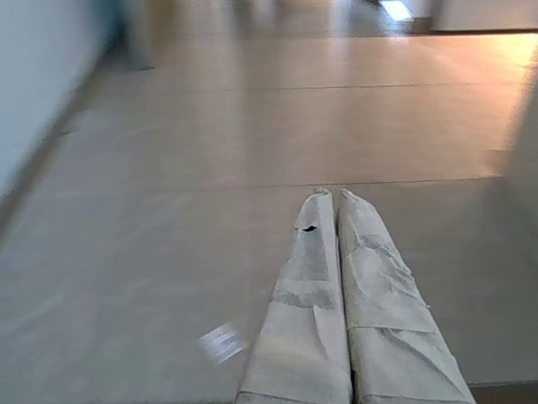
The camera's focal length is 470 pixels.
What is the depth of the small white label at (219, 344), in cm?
87.5
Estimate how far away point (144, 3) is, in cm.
169.3
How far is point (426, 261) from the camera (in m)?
1.056
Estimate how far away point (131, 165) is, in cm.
133.8
